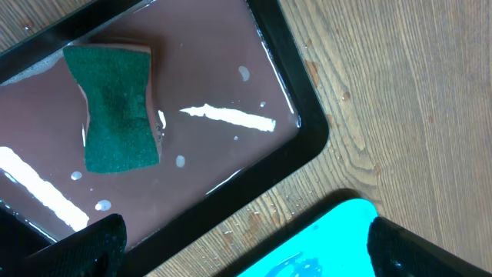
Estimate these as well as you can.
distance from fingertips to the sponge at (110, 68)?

0.142m

